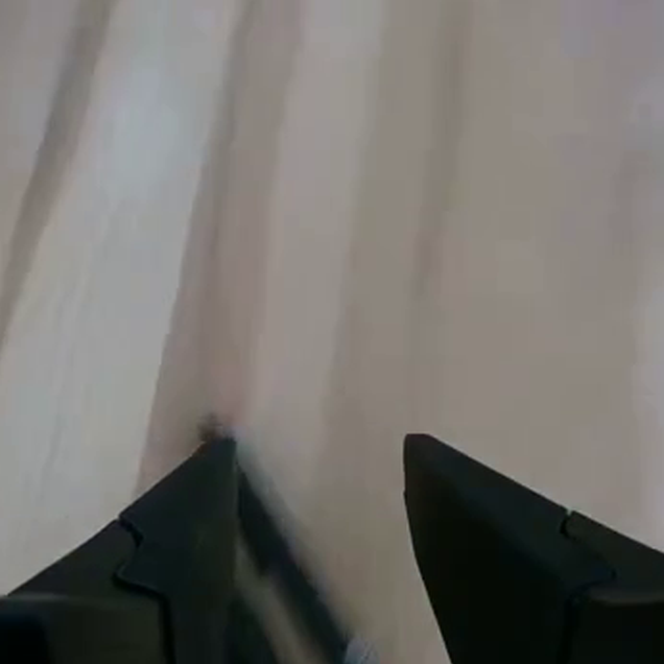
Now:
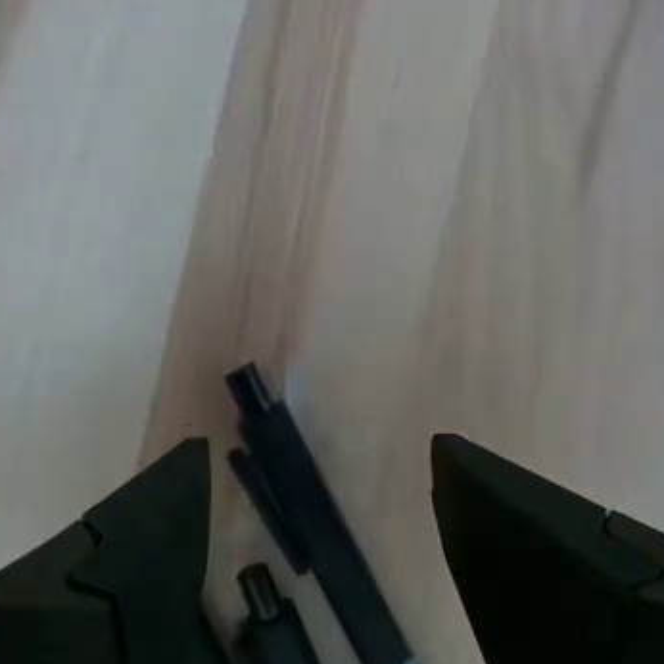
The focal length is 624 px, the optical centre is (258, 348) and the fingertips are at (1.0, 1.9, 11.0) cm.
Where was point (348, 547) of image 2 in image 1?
[293, 551]
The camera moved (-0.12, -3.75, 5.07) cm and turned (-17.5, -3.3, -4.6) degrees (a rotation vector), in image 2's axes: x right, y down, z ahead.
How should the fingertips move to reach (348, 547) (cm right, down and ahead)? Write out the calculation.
Match in image 1: (293, 551)
Lens distortion: small
Corrected for the turn = (293, 551) rotated by (17.5, 3.3, 4.6) degrees = (319, 358)
Disparity in y = 358 - 547 = -189 px
Pixels from centre = 358 - 348 = 10 px
Depth = (focal length × move down - pixels from centre × move ahead) / disparity = (624 × (-3.75) - 10 × 5.07) / (-189) = (-2340 - 50.7) / (-189) = -2390.7 / (-189) = 12.6 cm
Right of the camera = (x - centre x) × depth / focal length = (348 - 258) × 12.6 / 624 = 1.8 cm
Down from the camera = (y - centre y) × depth / focal length = (547 - 348) × 12.6 / 624 = 4.0 cm
Offset = (right, down, depth) - fingertips = (1.8, 4.0, 12.6) - (1.0, 1.9, 11.0) = (0.8, 2.1, 1.6) cm
Is that point where the fingertips would close? no
